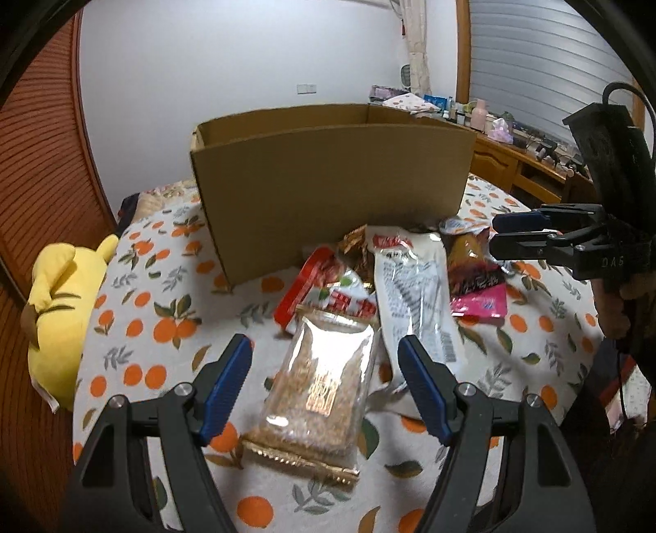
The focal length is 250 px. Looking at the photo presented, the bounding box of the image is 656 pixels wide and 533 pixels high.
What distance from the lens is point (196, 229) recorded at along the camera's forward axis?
0.292 meters

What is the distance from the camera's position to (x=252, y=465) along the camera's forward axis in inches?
4.22

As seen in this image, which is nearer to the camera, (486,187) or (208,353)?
(208,353)

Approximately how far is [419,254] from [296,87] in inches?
83.36

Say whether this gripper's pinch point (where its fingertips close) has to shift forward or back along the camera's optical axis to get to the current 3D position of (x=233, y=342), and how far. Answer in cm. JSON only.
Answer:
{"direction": "back", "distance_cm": 2.8}

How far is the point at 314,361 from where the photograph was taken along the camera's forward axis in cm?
13.9

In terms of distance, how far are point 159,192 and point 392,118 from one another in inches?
43.40

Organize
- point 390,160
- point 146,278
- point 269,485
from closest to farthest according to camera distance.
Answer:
1. point 269,485
2. point 390,160
3. point 146,278

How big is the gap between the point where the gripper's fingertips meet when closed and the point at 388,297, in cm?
6.6

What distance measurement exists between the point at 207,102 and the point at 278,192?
6.453 ft

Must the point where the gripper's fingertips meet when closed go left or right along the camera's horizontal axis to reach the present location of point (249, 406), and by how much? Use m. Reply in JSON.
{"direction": "left", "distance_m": 0.047}

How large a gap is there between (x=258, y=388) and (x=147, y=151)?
2.125 meters

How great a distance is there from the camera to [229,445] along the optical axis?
0.379ft

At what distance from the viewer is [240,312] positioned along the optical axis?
7.64 inches

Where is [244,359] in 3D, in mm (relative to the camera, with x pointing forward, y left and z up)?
(102, 36, -38)

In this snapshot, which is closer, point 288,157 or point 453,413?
point 453,413

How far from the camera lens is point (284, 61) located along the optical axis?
1468 mm

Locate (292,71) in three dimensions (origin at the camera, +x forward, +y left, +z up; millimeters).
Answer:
(1547, 271, 1627)

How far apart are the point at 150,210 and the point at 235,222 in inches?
34.22

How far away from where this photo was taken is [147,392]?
134 mm

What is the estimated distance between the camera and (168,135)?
4.751ft

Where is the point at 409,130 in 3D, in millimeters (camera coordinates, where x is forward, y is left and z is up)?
(189, -74, 126)

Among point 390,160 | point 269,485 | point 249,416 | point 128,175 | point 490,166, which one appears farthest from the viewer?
point 128,175

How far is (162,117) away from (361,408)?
84.23 inches

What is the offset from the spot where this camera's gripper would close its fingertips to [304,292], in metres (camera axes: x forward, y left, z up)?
(0.047, 0.015, 0.020)

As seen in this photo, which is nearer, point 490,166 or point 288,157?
point 288,157

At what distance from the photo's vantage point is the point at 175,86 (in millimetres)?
1226
